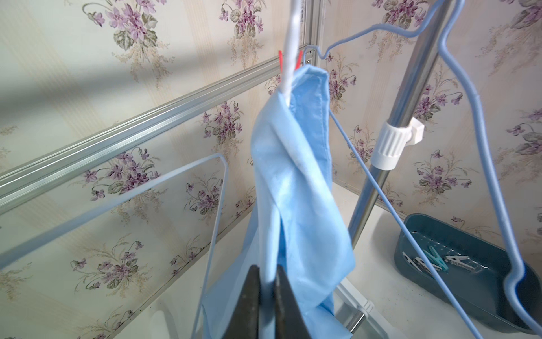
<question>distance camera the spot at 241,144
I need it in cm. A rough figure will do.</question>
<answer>55</answer>
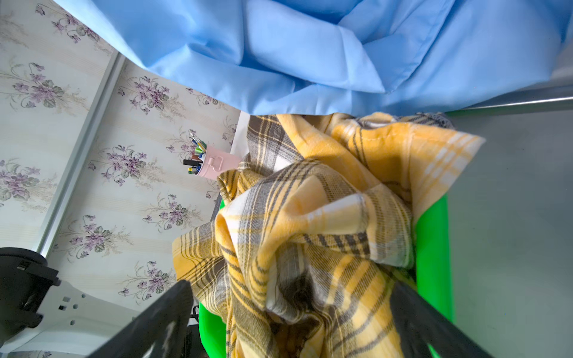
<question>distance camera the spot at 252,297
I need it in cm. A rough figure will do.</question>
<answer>13</answer>
